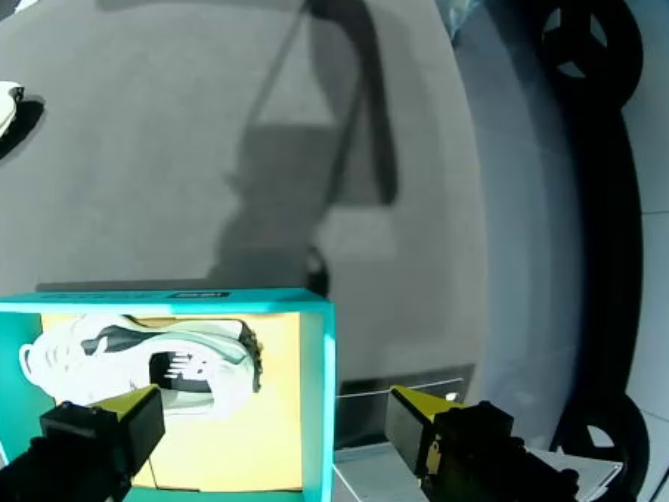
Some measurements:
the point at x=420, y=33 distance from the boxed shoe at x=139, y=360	60 cm.
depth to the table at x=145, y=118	32 cm.
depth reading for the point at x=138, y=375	22 cm.
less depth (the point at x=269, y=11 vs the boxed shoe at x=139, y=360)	The boxed shoe at x=139, y=360.
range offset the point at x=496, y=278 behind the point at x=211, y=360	19 cm.
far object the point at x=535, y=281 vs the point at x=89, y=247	The point at x=535, y=281.
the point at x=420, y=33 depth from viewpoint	42 cm.
